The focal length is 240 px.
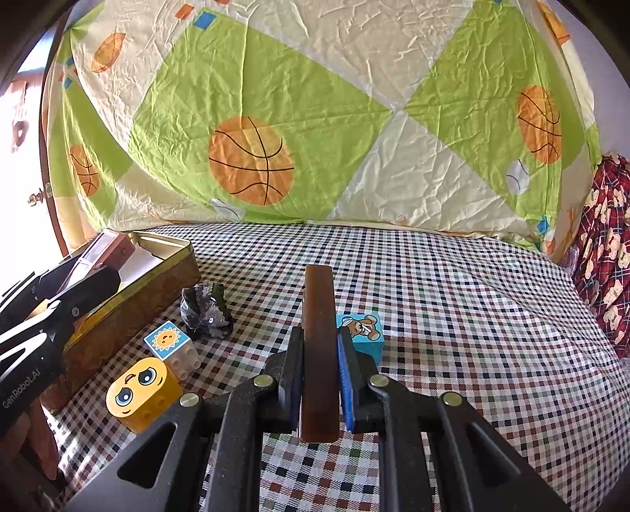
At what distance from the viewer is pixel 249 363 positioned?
0.611ft

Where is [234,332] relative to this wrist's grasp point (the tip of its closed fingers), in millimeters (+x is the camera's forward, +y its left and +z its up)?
(88, 80, -22)

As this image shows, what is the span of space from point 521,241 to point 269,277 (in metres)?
0.474

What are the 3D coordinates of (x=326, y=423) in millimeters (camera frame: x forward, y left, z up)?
(81, -3, -59)

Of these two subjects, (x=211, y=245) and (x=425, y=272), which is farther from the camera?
(x=211, y=245)

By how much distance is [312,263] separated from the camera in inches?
12.83

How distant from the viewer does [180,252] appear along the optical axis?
0.255 meters

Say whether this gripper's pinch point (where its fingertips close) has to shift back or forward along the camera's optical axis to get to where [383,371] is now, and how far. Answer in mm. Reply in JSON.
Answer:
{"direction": "forward", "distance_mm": 48}

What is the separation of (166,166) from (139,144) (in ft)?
0.311

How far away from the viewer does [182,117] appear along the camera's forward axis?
12.50 inches

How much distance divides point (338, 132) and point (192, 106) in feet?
0.856

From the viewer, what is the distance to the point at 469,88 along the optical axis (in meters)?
0.248

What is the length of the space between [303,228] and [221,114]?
25.3 cm

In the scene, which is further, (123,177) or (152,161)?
(123,177)

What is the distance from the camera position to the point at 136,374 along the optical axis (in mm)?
130

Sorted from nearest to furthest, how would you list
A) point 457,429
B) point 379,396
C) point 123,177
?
1. point 457,429
2. point 379,396
3. point 123,177

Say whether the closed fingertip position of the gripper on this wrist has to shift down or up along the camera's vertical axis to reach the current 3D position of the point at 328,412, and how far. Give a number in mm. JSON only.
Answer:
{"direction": "down", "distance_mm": 19}

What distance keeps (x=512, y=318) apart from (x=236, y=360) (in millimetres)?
297

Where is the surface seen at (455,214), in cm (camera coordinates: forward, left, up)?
(36.4, -24.0, 9.9)

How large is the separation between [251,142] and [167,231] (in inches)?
10.74

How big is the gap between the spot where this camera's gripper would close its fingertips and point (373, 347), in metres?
0.061

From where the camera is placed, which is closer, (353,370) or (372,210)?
(353,370)

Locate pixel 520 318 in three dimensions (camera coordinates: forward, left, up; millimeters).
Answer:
(207, -240, -56)

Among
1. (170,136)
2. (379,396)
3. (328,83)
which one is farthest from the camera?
(170,136)

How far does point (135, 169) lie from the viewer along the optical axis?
1.297ft

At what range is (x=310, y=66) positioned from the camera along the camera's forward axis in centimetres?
27.0

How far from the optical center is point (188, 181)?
394 mm
